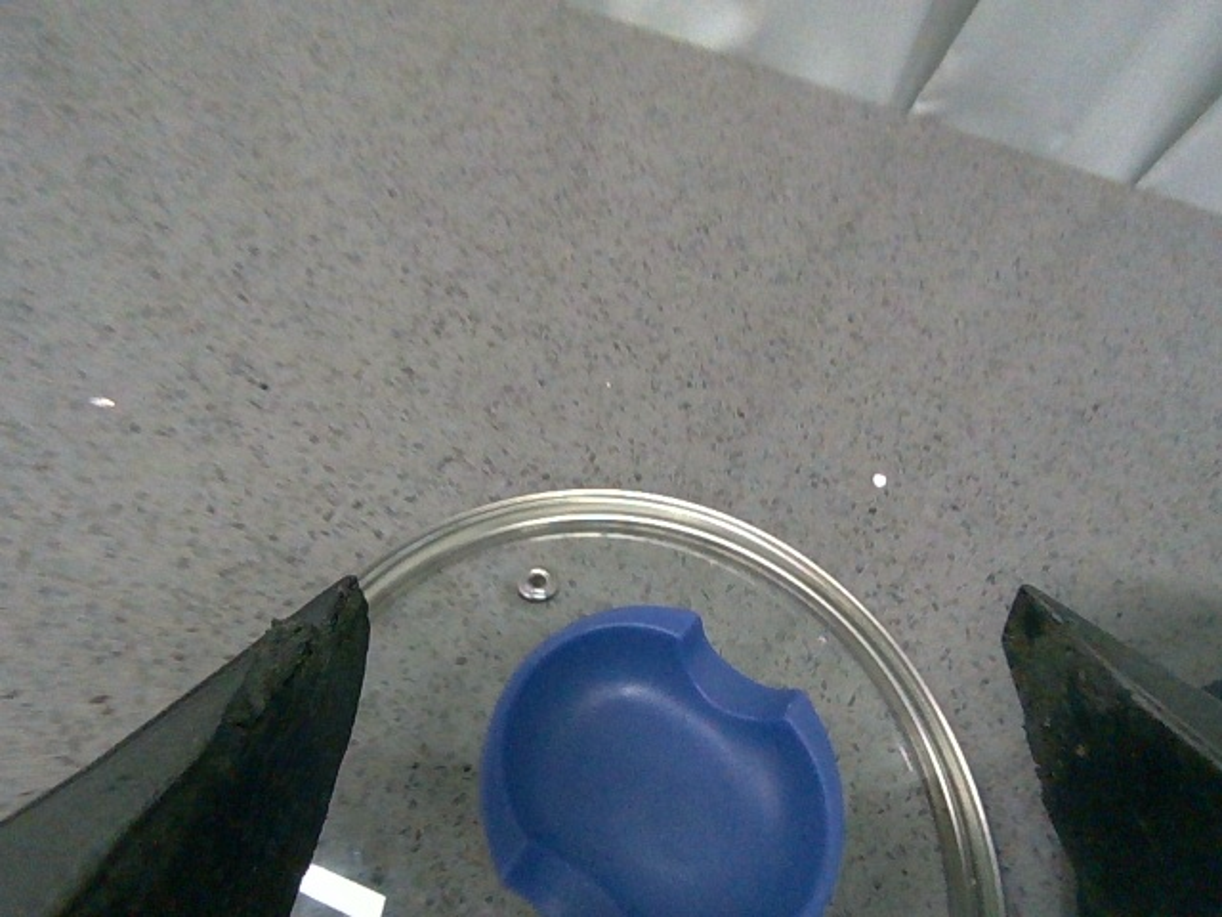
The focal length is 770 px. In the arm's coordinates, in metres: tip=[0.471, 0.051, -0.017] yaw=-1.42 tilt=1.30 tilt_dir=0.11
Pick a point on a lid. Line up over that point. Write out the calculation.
Lid: at (468, 597)
Where the gripper would land: (639, 725)
Offset right in the image ≈ -0.033 m
Offset up in the image ≈ 0.053 m
Image right, in the arm's axes = (cos(yaw), sin(yaw)) = (cos(-1.42), sin(-1.42)) = (0.150, -0.989)
Image up, in the arm's axes = (-sin(yaw), cos(yaw)) = (0.989, 0.150)
Move = offset right · image right + offset up · image up = -0.033 · (0.150, -0.989) + 0.053 · (0.989, 0.150) = (0.047, 0.041) m
Target = tip + move = (0.471, 0.051) + (0.047, 0.041) = (0.518, 0.092) m
Distance to move = √(0.047² + 0.041²) = 0.062 m
Already lined up (within 0.02 m)? 0.062 ≥ 0.02, so no
